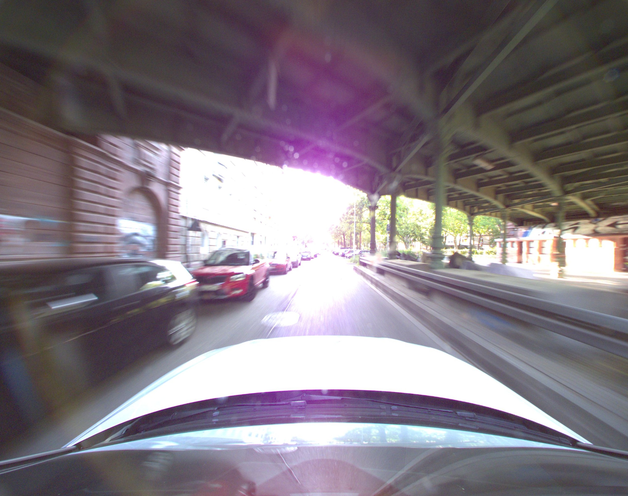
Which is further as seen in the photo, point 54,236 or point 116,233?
point 116,233

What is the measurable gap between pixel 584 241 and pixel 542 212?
18.1ft

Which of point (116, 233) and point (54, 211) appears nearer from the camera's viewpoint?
point (54, 211)

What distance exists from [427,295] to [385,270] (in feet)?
10.8

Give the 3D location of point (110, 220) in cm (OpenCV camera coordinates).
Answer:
(-701, -88, 793)

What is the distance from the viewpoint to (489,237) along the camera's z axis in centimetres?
7455

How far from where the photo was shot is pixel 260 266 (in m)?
8.29

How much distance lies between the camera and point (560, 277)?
44.6 ft

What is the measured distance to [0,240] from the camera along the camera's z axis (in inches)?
210

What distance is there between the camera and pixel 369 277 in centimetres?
1022

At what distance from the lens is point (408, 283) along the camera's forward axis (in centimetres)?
698

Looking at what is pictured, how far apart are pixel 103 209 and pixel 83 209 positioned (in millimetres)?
704

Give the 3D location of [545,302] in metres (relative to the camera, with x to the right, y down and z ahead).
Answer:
(2.41, 0.59, 2.50)

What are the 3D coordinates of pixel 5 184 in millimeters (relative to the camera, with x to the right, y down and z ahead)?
(-7158, -1410, 5375)

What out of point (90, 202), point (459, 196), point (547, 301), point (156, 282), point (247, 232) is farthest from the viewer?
point (247, 232)

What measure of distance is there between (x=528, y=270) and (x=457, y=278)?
12.5ft

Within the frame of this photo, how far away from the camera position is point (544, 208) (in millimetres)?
23600

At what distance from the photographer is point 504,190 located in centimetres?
1649

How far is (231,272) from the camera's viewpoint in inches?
253

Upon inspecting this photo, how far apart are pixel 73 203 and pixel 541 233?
3765 centimetres

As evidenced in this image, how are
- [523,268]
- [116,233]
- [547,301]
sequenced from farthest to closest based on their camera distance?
[116,233] > [523,268] > [547,301]

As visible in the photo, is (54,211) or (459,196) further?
(459,196)

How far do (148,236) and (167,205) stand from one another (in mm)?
1652
